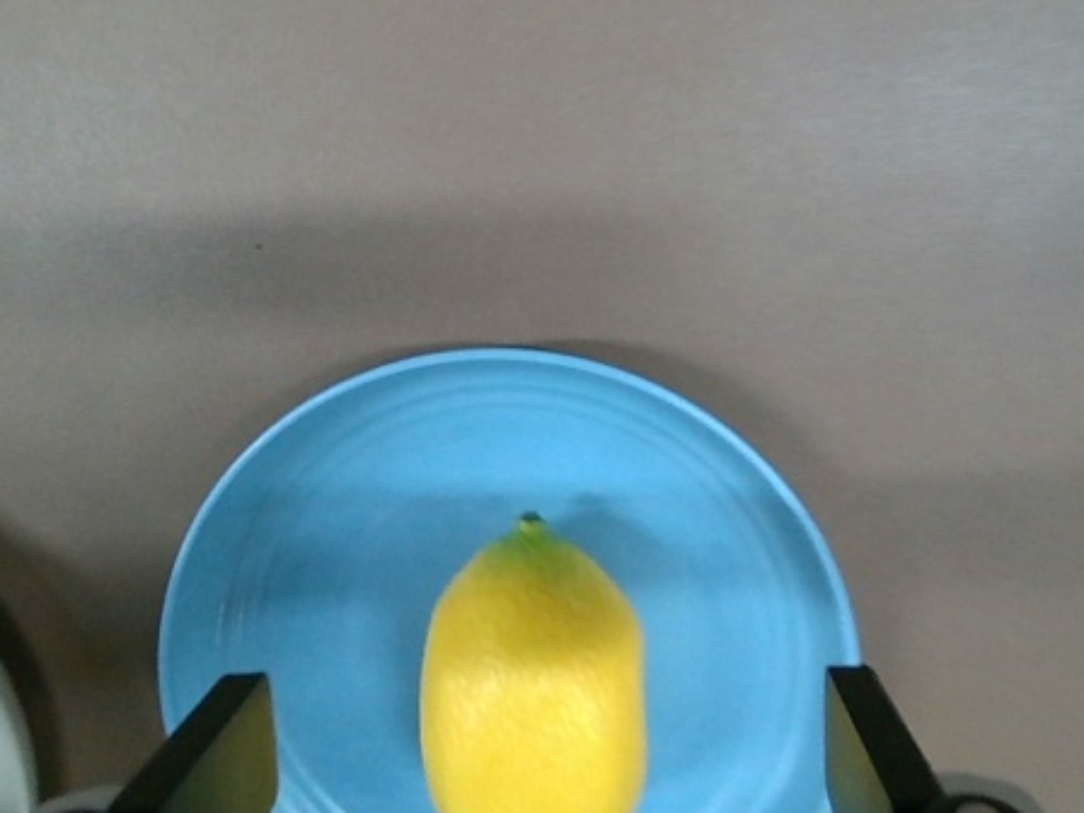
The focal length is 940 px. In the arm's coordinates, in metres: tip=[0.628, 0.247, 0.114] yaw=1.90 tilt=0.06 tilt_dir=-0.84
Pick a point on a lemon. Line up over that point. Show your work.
Lemon: at (535, 649)
Spot straight below the gripper: (593, 494)
Error right in the image ≈ -0.010 m
Error up in the image ≈ -0.023 m
Image right, in the arm's axes = (cos(yaw), sin(yaw)) = (cos(1.90), sin(1.90)) = (-0.323, 0.946)
Image up, in the arm's axes = (-sin(yaw), cos(yaw)) = (-0.946, -0.323)
Move = error right × image right + error up × image up = -0.010 × (-0.323, 0.946) + (-0.023) × (-0.946, -0.323) = (0.025, -0.002) m
Target = tip + move = (0.628, 0.247) + (0.025, -0.002) = (0.653, 0.245) m
Length of the move = √(0.025² + (-0.002)²) = 0.025 m
Already lined up (within 0.02 m)? 0.025 ≥ 0.02, so no
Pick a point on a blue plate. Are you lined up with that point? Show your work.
Blue plate: at (325, 543)
Spot straight below the gripper: (593, 494)
Error right in the image ≈ -0.078 m
Error up in the image ≈ -0.014 m
Image right, in the arm's axes = (cos(yaw), sin(yaw)) = (cos(1.90), sin(1.90)) = (-0.323, 0.946)
Image up, in the arm's axes = (-sin(yaw), cos(yaw)) = (-0.946, -0.323)
Move = error right × image right + error up × image up = -0.078 × (-0.323, 0.946) + (-0.014) × (-0.946, -0.323) = (0.038, -0.069) m
Target = tip + move = (0.628, 0.247) + (0.038, -0.069) = (0.666, 0.178) m
Length of the move = √(0.038² + (-0.069)²) = 0.079 m
Lined up (within 0.02 m)? 0.079 ≥ 0.02, so no
